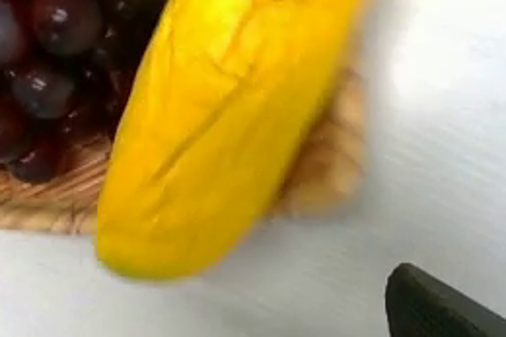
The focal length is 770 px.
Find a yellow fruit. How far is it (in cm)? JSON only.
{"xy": [250, 51], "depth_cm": 17.7}
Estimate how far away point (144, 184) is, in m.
0.193
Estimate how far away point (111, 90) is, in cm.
24.8
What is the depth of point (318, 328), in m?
0.278
